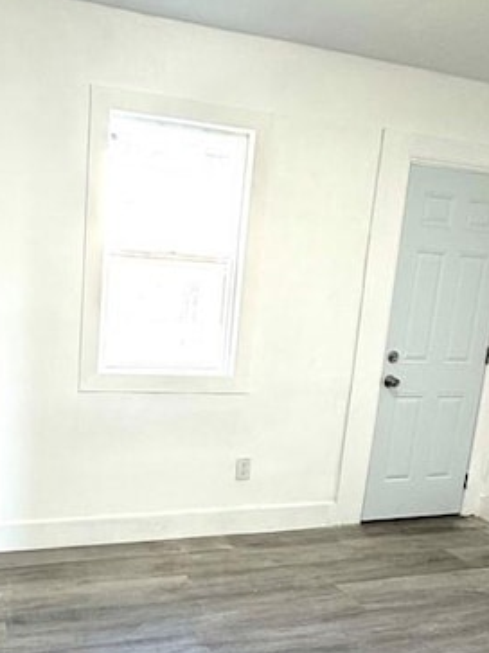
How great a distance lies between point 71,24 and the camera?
9.03ft

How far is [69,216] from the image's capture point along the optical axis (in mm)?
2789

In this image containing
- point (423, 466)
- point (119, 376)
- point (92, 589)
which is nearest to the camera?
point (92, 589)

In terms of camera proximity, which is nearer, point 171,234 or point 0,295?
point 0,295

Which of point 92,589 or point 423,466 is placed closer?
point 92,589

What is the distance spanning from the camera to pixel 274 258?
3.35m

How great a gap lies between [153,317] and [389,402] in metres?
1.58

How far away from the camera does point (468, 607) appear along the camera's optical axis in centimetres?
286

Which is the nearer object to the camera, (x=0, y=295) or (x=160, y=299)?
(x=0, y=295)

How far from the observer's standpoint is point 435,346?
3.95 m

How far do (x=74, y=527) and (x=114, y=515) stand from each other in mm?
228

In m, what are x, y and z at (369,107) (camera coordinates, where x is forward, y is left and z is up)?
(3.57, -0.59, 1.12)

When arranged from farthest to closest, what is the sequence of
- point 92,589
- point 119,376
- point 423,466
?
1. point 423,466
2. point 119,376
3. point 92,589

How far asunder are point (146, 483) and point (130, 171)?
162 cm

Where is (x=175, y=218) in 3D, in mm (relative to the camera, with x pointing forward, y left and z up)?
(3142, 395, 528)

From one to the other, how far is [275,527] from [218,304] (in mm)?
1362

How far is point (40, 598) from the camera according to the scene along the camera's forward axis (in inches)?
92.0

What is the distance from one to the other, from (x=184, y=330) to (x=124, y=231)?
61cm

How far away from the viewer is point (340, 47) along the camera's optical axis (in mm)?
3381

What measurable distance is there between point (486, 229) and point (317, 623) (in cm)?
259

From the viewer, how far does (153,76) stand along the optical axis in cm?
297

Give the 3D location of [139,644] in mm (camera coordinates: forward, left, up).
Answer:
(2134, 414, -1254)

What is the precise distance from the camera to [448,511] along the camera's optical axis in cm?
414
